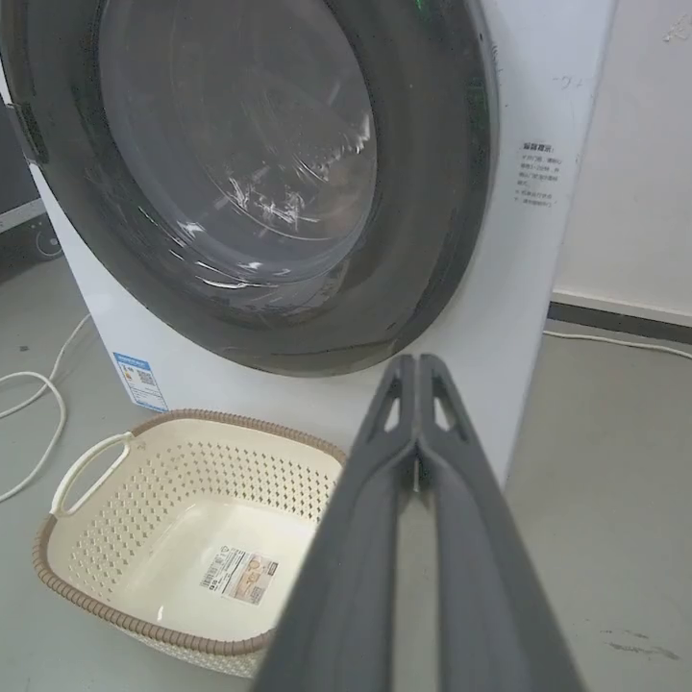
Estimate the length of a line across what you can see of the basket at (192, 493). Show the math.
Actual size: about 25.2 cm
Edge pixels: (133, 636), (226, 414)
Size in pixels = sqrt((226 - 133)^2 + (636 - 414)^2) = 241 px
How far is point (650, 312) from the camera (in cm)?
93.4
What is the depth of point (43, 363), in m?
0.907
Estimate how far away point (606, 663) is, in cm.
50.6
